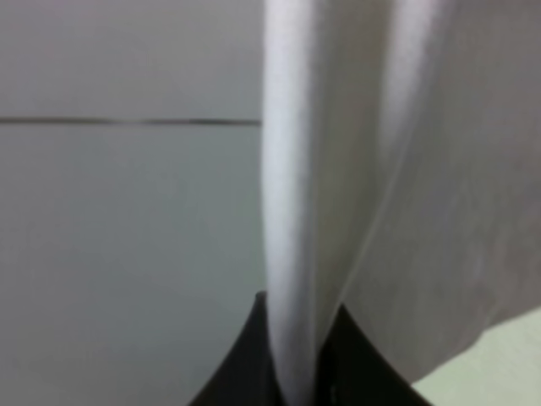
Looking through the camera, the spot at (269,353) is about 9.4 cm away.
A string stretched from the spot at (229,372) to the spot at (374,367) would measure 2.5 cm.
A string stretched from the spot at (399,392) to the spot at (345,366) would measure 1.1 cm.
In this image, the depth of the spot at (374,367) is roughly 8.9 cm.
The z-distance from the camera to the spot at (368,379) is 8.6 cm.
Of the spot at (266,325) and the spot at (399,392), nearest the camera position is the spot at (399,392).
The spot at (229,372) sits 8.9 cm from the camera.
